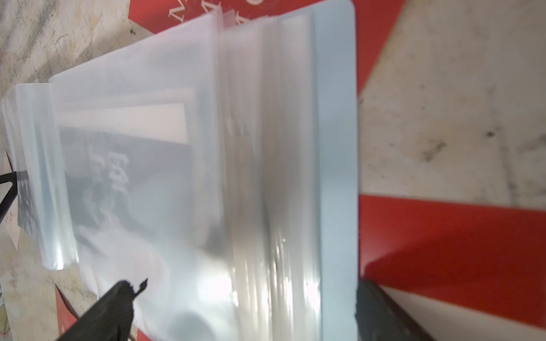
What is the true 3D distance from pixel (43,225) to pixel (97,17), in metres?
Roughly 0.159 metres in a straight line.
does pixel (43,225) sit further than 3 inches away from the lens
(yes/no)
yes
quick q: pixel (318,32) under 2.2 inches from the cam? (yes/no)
no
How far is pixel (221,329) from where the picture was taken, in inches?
Pixel (221,329) sits about 4.6 inches away.
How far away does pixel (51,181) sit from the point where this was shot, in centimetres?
Close to 18.7 centimetres.
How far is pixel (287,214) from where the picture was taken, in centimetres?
10.4 centimetres or so.
